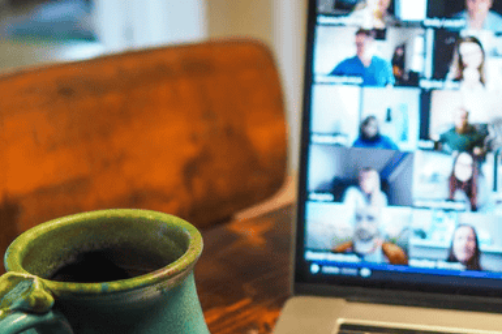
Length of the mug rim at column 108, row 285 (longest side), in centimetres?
8.7
